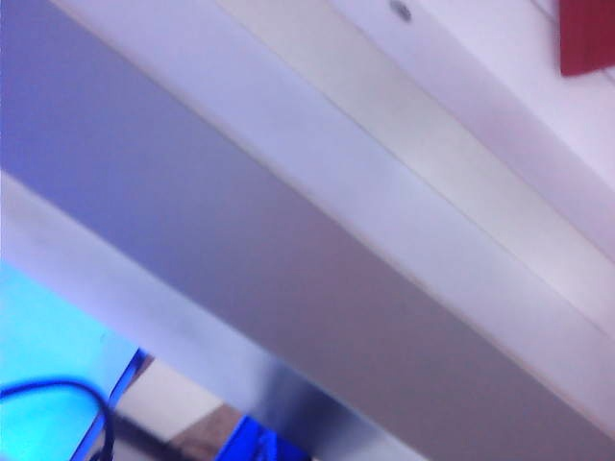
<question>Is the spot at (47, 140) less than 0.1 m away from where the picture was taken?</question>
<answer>yep</answer>
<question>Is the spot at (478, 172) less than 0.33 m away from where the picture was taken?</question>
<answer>yep</answer>
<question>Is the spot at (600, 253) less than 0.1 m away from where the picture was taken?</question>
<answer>nope</answer>
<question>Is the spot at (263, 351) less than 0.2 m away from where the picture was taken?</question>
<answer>yep</answer>
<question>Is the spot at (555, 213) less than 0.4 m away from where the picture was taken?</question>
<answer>yep</answer>
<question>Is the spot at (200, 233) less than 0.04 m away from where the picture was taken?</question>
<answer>nope</answer>
